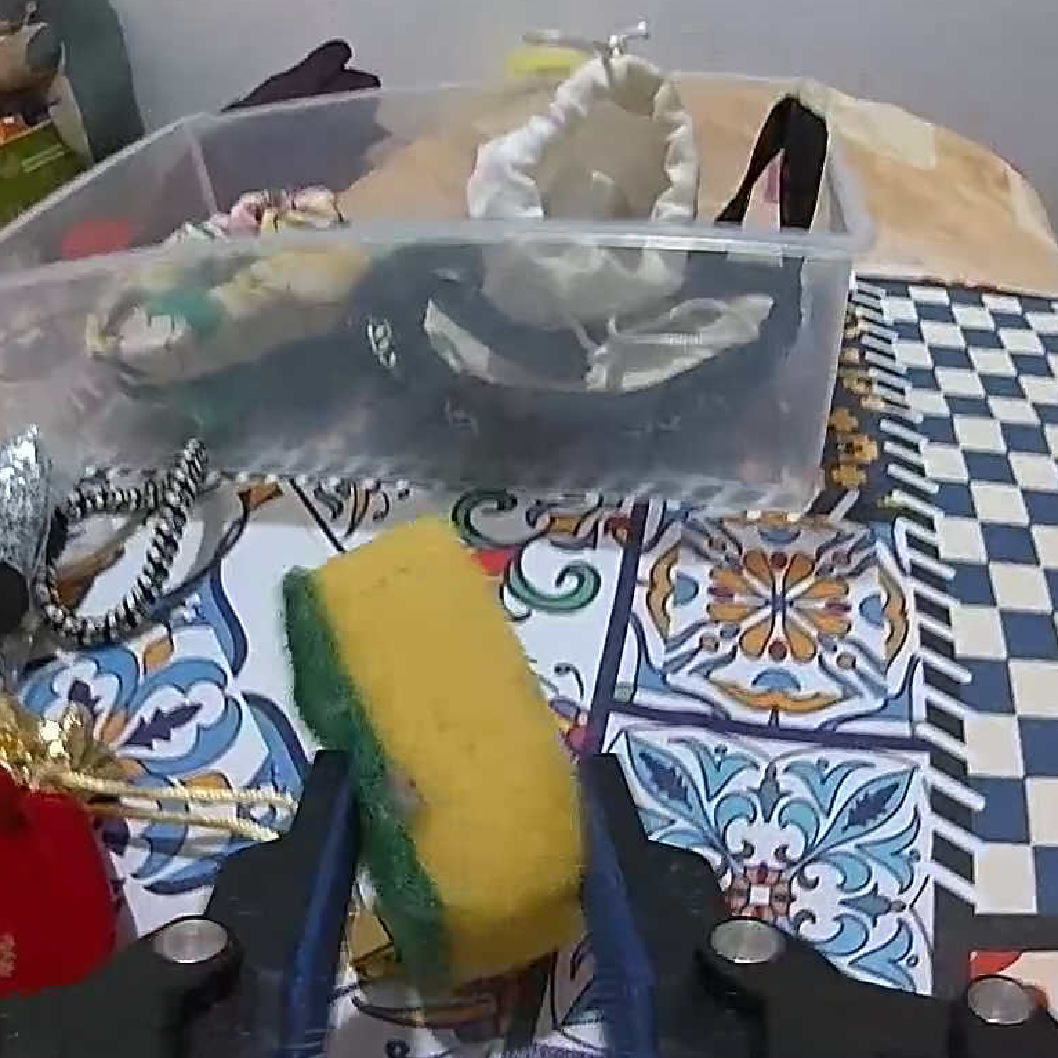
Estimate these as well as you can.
Which fits the blank to make this true, farther from or closer to: 'the black strap at (793, 136) is ___ the camera than the sponge at (409, 665)'?
farther from
If this photo were rotated 180 degrees, which side of the black strap at (793, 136) would the sponge at (409, 665) be on: left or right?
right
Suppose you list the objects from nearest to farthest relative to the camera. Is the sponge at (409, 665) listed later than the white drawstring pouch at (608, 148)?
no
If you cut the photo vertically between the black strap at (793, 136) and the sponge at (409, 665), would the sponge at (409, 665) be on the right-hand piece?
no
